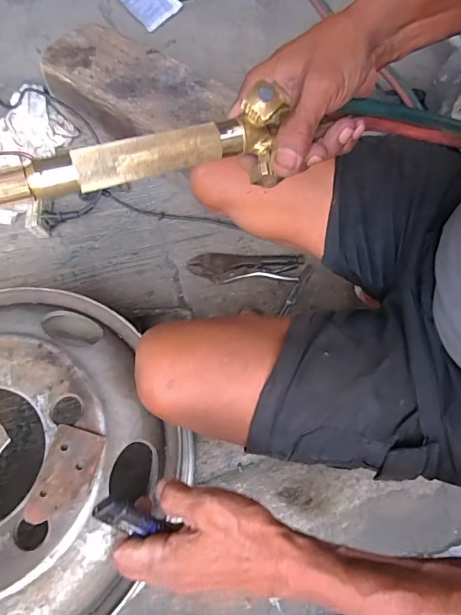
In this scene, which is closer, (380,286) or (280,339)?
(280,339)

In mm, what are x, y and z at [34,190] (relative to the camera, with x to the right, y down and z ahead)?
(-129, -78, 284)

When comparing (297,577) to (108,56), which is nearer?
(297,577)

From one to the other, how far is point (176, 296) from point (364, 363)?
444mm

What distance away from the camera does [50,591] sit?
0.440 m

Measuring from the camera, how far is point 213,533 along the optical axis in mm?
304

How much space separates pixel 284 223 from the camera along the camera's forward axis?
0.546 meters

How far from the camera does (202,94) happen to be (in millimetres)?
783

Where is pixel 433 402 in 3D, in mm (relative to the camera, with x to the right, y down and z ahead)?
(196, 91, 413)

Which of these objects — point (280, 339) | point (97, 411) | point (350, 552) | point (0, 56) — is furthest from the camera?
point (0, 56)

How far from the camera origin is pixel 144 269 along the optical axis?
2.668 feet

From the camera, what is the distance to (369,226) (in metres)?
0.517

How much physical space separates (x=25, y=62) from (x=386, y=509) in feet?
3.939

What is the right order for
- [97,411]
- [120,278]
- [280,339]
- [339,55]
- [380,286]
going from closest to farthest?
[339,55]
[280,339]
[97,411]
[380,286]
[120,278]

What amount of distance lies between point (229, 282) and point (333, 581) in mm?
556

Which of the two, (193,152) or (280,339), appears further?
(280,339)

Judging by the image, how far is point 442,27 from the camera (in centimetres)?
34.4

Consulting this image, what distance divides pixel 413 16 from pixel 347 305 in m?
0.531

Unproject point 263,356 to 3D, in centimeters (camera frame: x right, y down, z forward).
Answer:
(3.3, 4.7, 42.3)

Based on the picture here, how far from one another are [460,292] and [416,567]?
0.221 metres

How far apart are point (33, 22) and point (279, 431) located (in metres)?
1.206

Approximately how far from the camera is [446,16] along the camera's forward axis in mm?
338

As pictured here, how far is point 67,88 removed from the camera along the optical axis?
824 mm
